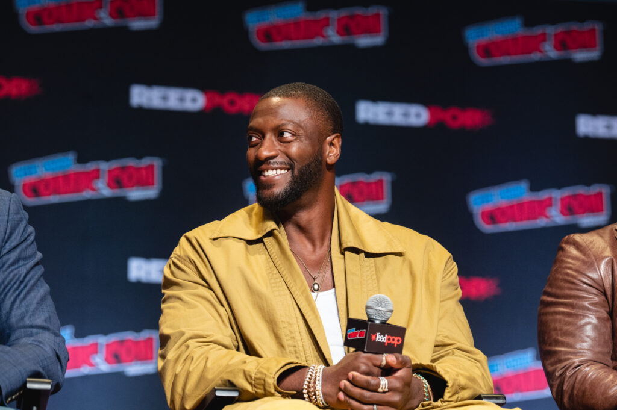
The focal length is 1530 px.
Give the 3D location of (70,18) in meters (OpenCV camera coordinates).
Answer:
(-1.41, -1.11, 9.09)

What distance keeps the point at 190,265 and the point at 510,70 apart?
5118mm

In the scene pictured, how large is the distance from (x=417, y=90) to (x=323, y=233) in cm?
416

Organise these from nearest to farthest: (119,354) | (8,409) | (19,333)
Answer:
1. (8,409)
2. (19,333)
3. (119,354)

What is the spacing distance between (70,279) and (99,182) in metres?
0.59

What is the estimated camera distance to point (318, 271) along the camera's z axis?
5.49 metres

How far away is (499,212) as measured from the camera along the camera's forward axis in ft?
31.7

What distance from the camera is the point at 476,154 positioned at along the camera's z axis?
9727mm

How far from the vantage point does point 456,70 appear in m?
9.84

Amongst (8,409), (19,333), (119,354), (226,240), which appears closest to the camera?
(8,409)

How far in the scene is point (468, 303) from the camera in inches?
373

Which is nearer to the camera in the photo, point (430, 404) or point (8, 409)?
point (8, 409)

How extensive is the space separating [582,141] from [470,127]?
76 centimetres

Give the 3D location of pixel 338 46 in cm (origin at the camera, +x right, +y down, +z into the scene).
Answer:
(19, -99, 962)

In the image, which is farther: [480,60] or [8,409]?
[480,60]

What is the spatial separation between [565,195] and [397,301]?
4690 millimetres

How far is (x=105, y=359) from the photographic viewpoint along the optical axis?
8602 millimetres

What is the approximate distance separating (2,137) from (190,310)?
406 cm

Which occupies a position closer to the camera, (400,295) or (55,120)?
(400,295)

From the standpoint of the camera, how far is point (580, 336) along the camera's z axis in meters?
5.13

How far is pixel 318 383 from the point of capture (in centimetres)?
445

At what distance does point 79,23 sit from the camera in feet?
29.9

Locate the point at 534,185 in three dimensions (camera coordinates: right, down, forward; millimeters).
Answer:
(1429, -122, 9719)
